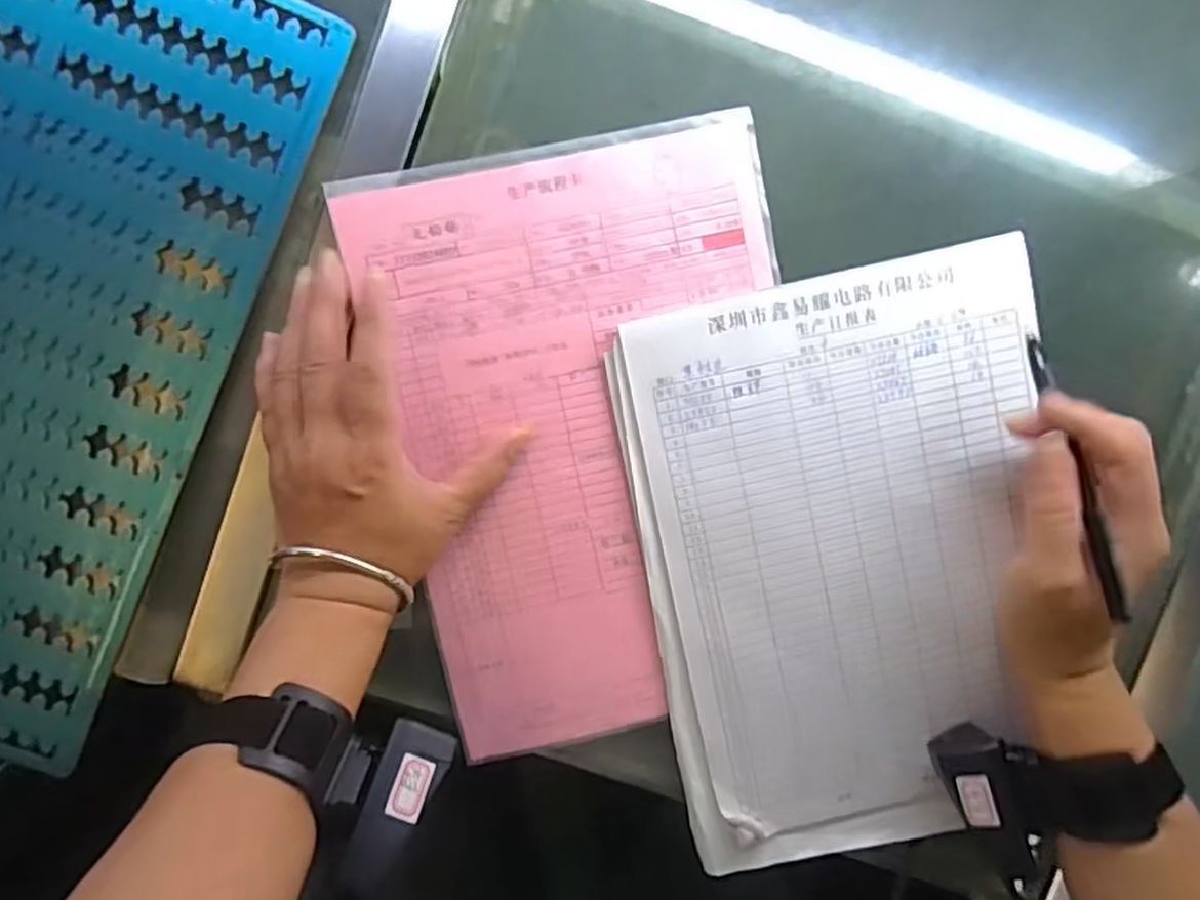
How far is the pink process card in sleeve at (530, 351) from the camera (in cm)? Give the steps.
Endpoints: (530, 148), (637, 725)
Real size ≈ 30.6 cm
Size in the image = sqrt((637 - 530)^2 + (725 - 148)^2) = 587 px
Focal length ≈ 740 px
Depth = focal length * real size / size in the image = 740 * 30.6 / 587 = 38.6 cm
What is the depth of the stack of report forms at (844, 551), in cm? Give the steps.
Endpoints: (820, 274), (820, 856)
Real size ≈ 30.8 cm
Size in the image = 856 - 274 = 582 px
Depth = focal length * real size / size in the image = 740 * 30.8 / 582 = 39.2 cm
